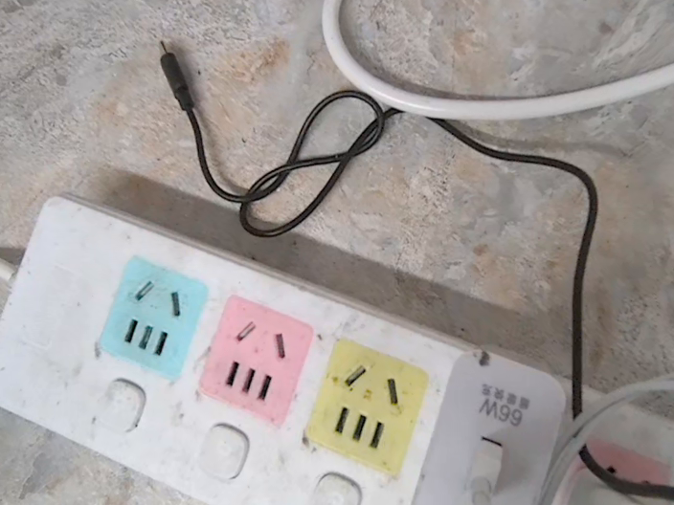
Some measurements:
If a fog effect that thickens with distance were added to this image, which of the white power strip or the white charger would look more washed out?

the white power strip

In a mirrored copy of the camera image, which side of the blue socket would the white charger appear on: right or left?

left

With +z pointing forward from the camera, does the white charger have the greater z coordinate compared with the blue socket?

no

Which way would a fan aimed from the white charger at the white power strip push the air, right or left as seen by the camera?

left

